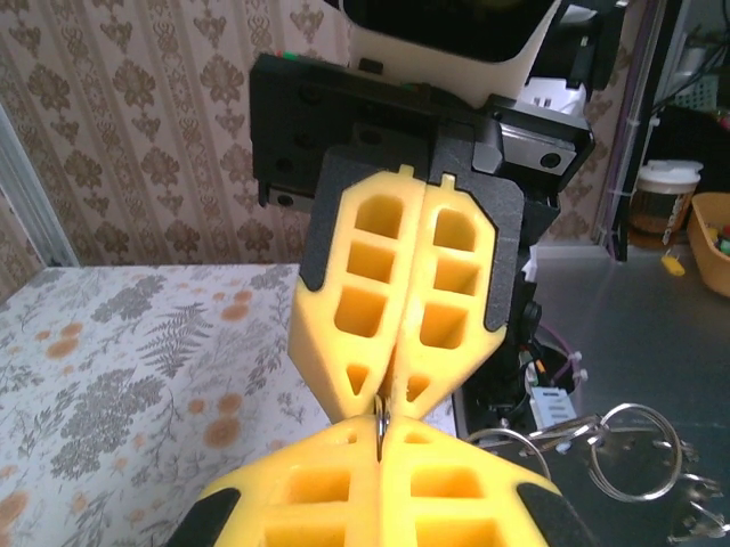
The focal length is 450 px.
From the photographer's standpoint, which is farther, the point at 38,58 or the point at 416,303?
the point at 38,58

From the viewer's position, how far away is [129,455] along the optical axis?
0.469m

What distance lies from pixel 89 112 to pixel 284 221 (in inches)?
13.99

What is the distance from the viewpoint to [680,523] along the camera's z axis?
1.237ft

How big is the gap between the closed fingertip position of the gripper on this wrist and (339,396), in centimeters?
1.2

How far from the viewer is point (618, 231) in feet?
2.385

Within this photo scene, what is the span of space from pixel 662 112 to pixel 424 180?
69.5 centimetres

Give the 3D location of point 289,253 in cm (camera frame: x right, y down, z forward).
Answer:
(-15.1, -3.9, 84.1)

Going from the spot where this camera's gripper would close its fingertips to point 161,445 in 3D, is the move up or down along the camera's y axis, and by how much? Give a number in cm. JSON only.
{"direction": "down", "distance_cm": 15.1}

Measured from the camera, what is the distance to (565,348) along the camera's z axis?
0.553m

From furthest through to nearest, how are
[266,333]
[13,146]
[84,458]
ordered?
[13,146]
[266,333]
[84,458]

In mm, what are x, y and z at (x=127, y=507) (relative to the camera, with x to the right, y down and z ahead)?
(-231, 224, 421)

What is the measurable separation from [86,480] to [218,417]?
0.137 metres

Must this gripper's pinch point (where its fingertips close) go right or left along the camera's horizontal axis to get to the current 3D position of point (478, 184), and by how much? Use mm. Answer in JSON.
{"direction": "right", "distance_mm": 26}

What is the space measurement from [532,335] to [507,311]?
386mm

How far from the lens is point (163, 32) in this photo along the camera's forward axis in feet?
2.101

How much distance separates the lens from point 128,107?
70.4cm

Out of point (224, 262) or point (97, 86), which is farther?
point (224, 262)

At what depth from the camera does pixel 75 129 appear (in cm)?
72.9

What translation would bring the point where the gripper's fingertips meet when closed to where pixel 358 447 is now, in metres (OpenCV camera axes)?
(-0.004, -0.005, -0.018)

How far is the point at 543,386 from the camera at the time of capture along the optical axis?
0.523 metres

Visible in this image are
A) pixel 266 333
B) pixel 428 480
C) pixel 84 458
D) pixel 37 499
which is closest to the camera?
pixel 428 480

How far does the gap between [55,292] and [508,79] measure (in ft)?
2.747

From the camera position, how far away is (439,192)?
0.367 ft

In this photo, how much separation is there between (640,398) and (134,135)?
2.694 feet

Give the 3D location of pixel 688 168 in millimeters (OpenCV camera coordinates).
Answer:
(506, -168, 696)

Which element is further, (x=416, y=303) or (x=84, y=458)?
(x=84, y=458)
